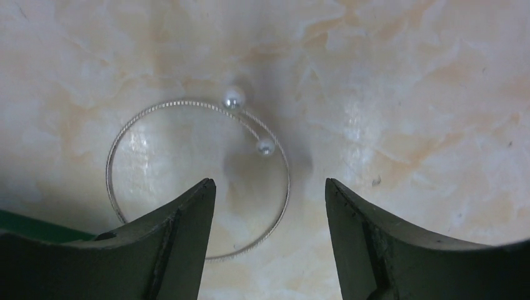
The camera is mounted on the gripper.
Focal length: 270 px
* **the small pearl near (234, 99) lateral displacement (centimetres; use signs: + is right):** -2
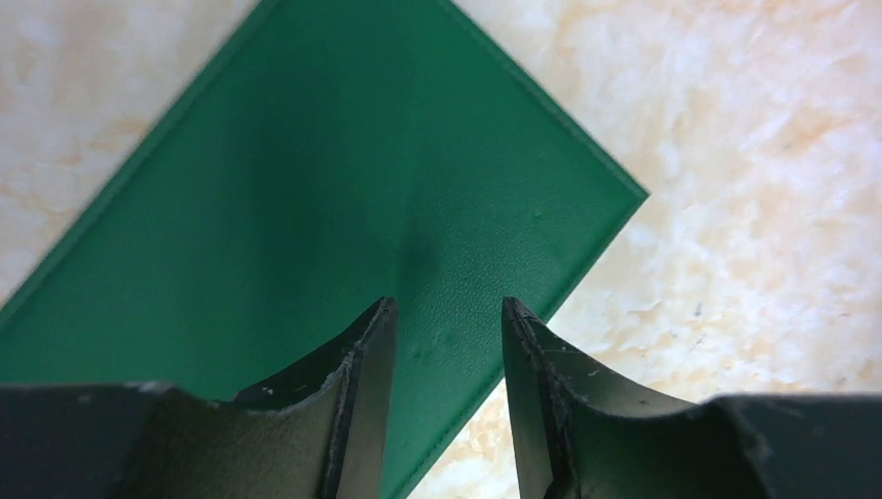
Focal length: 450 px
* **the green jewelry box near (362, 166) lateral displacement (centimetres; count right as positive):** -3
